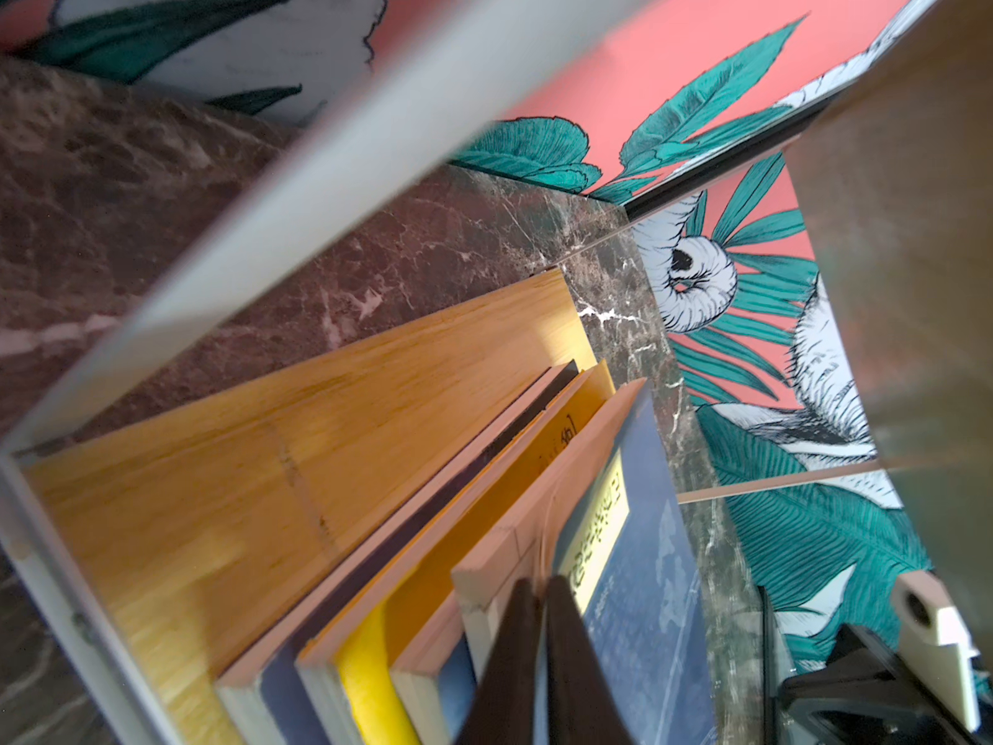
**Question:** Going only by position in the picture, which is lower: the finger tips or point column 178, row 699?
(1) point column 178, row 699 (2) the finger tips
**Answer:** (1)

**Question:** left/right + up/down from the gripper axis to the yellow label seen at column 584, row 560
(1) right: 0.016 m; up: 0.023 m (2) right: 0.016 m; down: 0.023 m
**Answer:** (2)

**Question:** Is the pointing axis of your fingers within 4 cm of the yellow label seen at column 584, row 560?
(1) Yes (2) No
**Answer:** (1)

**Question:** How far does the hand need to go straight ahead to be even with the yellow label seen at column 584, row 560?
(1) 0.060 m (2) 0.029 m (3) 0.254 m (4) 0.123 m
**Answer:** (2)

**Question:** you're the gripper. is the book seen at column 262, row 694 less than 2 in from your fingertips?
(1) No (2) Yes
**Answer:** (1)

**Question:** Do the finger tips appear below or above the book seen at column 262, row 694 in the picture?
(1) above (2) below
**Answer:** (1)

